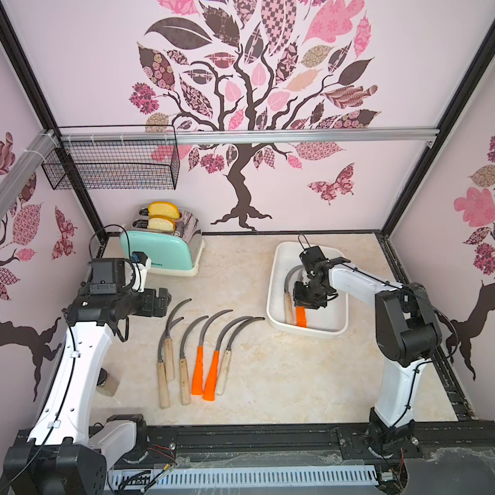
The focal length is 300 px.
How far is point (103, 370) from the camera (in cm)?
78.5
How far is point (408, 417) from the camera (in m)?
0.64
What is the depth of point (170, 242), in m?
1.00
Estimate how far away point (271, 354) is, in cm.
91.7
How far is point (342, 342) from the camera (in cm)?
93.8
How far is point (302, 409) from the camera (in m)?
0.82
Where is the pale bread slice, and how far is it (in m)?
(160, 223), 0.997 m
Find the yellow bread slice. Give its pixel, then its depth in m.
(175, 213), 1.034 m
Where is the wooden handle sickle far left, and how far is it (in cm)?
(164, 391), 83.1 cm
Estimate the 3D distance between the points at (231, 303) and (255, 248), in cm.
27.1
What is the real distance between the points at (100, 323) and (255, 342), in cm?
55.3
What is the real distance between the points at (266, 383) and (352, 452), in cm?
26.4
